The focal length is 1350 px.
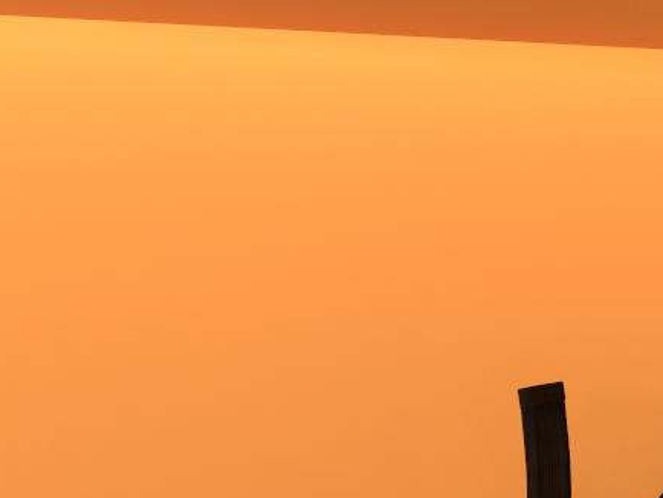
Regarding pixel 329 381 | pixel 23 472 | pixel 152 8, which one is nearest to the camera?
pixel 152 8

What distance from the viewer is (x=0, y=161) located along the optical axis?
16.2 feet

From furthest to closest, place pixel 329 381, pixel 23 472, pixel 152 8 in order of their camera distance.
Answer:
pixel 23 472
pixel 329 381
pixel 152 8

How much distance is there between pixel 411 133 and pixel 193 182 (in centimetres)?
78

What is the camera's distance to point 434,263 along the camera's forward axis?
172 inches

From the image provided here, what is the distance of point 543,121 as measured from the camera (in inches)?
168

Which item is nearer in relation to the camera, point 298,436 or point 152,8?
point 152,8

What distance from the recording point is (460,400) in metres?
4.32

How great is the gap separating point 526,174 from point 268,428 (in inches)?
47.5

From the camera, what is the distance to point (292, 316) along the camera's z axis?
14.9 feet

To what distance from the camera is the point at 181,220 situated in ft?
15.4

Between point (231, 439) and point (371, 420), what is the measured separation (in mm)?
501

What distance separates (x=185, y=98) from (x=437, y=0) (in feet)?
4.94

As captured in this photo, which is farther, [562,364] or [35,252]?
[35,252]

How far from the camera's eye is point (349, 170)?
4.48 m

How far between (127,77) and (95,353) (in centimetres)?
96

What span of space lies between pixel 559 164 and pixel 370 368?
907 mm

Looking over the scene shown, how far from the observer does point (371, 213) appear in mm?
4445

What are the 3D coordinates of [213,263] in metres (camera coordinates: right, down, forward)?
(-0.39, 0.05, 4.64)

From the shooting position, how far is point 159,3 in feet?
12.8

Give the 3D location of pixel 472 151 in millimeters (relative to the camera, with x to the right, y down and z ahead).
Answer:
(453, -311, 4336)

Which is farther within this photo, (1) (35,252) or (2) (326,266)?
(1) (35,252)

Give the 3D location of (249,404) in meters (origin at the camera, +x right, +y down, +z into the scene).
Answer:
(-0.27, 0.52, 4.57)
